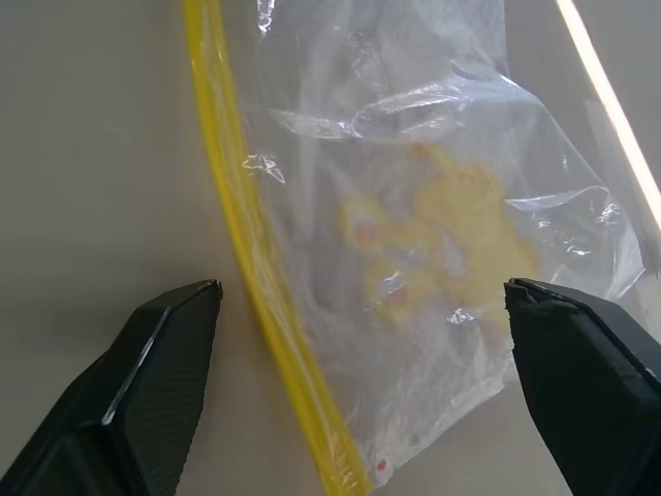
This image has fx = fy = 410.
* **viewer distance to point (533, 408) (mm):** 83
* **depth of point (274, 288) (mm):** 107
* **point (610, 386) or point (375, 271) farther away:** point (375, 271)
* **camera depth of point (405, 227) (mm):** 135
